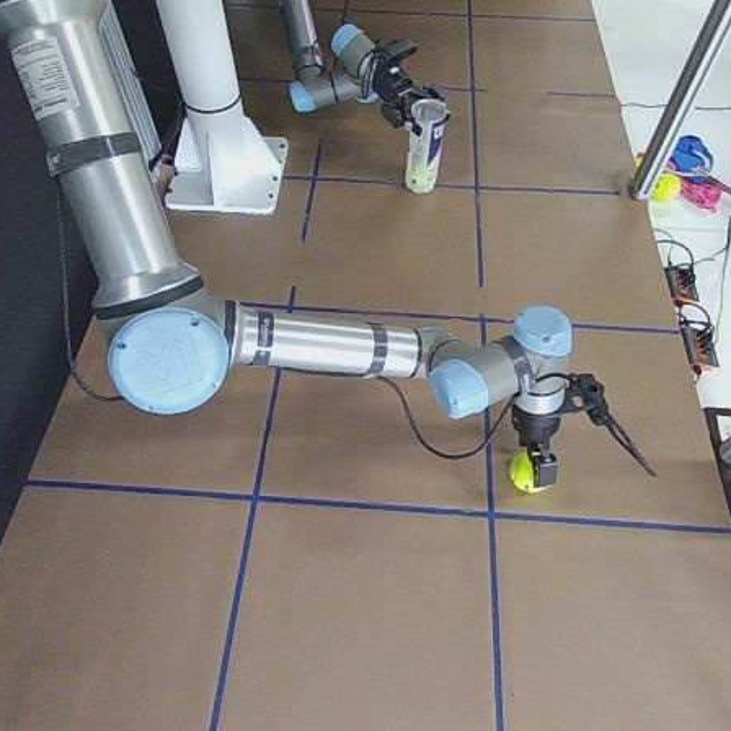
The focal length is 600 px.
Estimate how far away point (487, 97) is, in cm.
169.0
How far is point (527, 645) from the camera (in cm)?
89.5
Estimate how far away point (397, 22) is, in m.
1.91
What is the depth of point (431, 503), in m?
1.02
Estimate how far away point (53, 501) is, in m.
1.02
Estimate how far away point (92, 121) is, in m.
0.57
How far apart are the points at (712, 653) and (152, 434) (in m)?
0.96
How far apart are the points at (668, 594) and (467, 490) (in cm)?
34.0
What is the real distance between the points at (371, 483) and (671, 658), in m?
0.51
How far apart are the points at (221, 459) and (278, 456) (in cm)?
10.0
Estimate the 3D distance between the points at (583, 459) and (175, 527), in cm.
71.0
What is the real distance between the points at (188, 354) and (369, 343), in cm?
29.9
